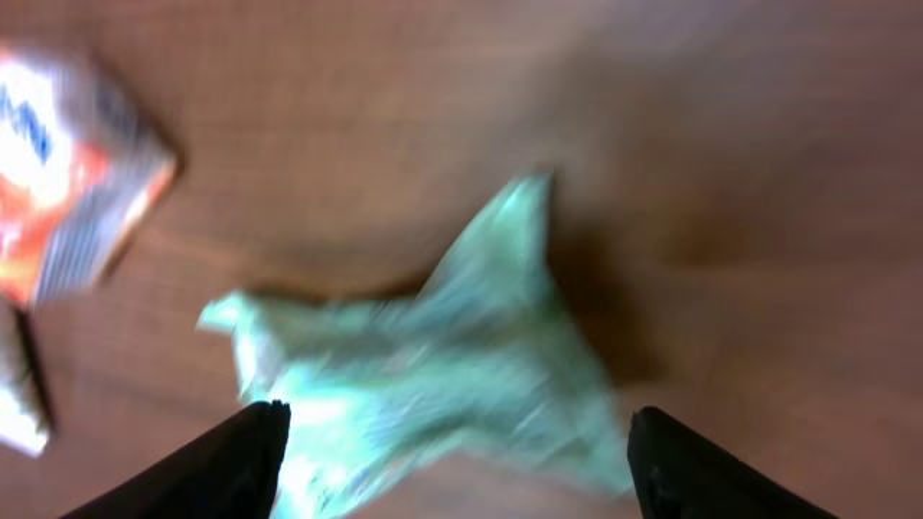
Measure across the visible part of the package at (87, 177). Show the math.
Actual size ≈ 8.0 cm
Endpoints: (87, 61), (87, 284)
Size in pixels = 284 − 61 = 223 px
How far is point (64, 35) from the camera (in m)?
0.159
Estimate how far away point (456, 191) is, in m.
0.137
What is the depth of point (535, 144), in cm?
12.7
